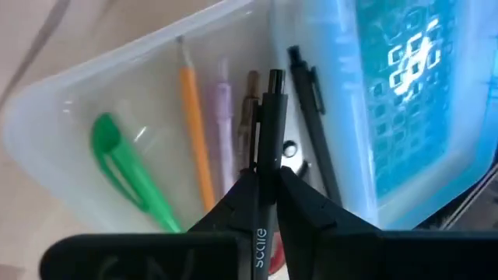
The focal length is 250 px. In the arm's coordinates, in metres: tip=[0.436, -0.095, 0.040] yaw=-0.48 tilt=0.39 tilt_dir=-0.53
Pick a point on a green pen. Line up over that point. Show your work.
Green pen: at (128, 175)
Spot straight below the gripper: (241, 149)
Error right in the picture ≈ -0.058 m
Error up in the picture ≈ -0.003 m
Picture right, in the arm's axes = (cos(yaw), sin(yaw)) = (cos(-0.48), sin(-0.48)) = (0.887, -0.462)
Picture up, in the arm's axes = (-sin(yaw), cos(yaw)) = (0.462, 0.887)
Move = error right · picture right + error up · picture up = -0.058 · (0.887, -0.462) + (-0.003) · (0.462, 0.887) = (-0.053, 0.024) m
Target = tip + move = (0.436, -0.095) + (-0.053, 0.024) = (0.383, -0.071) m
Length of the move = √((-0.053)² + 0.024²) = 0.058 m
Lined up to begin with (within 0.02 m)? 0.058 ≥ 0.02, so no
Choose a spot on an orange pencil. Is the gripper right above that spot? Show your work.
Orange pencil: at (197, 133)
Spot straight below the gripper: (241, 149)
Error right in the picture ≈ -0.023 m
Error up in the picture ≈ 0.013 m
Picture right, in the arm's axes = (cos(yaw), sin(yaw)) = (cos(-0.48), sin(-0.48)) = (0.887, -0.462)
Picture up, in the arm's axes = (-sin(yaw), cos(yaw)) = (0.462, 0.887)
Move = error right · picture right + error up · picture up = -0.023 · (0.887, -0.462) + 0.013 · (0.462, 0.887) = (-0.014, 0.022) m
Target = tip + move = (0.436, -0.095) + (-0.014, 0.022) = (0.422, -0.073) m
Length of the move = √((-0.014)² + 0.022²) = 0.026 m
Lined up (within 0.02 m)? 0.026 ≥ 0.02, so no
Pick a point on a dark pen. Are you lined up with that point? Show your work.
Dark pen: at (268, 124)
Spot straight below the gripper: (241, 149)
Error right in the picture ≈ -0.003 m
Error up in the picture ≈ 0.028 m
Picture right, in the arm's axes = (cos(yaw), sin(yaw)) = (cos(-0.48), sin(-0.48)) = (0.887, -0.462)
Picture up, in the arm's axes = (-sin(yaw), cos(yaw)) = (0.462, 0.887)
Move = error right · picture right + error up · picture up = -0.003 · (0.887, -0.462) + 0.028 · (0.462, 0.887) = (0.010, 0.026) m
Target = tip + move = (0.436, -0.095) + (0.010, 0.026) = (0.446, -0.069) m
Length of the move = √(0.010² + 0.026²) = 0.028 m
Lined up (within 0.02 m)? 0.028 ≥ 0.02, so no
